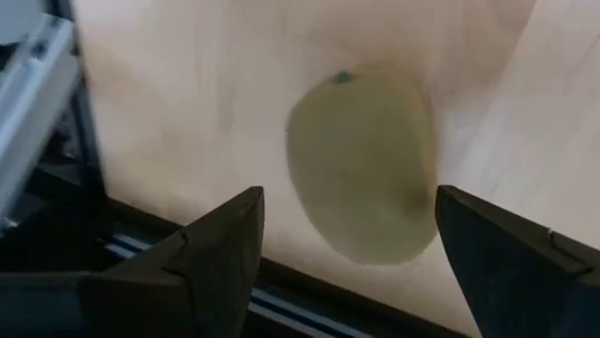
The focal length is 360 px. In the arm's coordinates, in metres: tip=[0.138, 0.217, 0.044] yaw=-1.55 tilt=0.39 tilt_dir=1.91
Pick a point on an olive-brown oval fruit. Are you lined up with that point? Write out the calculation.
Olive-brown oval fruit: at (363, 163)
Spot straight below the gripper: (358, 181)
Offset right in the picture ≈ 0.000 m
Offset up in the picture ≈ 0.006 m
Picture right, in the arm's axes = (cos(yaw), sin(yaw)) = (cos(-1.55), sin(-1.55)) = (0.021, -1.000)
Picture up, in the arm's axes = (-sin(yaw), cos(yaw)) = (1.000, 0.021)
Move = offset right × picture right + offset up × picture up = 0.000 × (0.021, -1.000) + 0.006 × (1.000, 0.021) = (0.006, 0.000) m
Target = tip + move = (0.138, 0.217) + (0.006, 0.000) = (0.144, 0.217) m
Distance to move = √(0.006² + 0.000²) = 0.006 m
Lined up (within 0.02 m)? 0.006 < 0.02, so yes
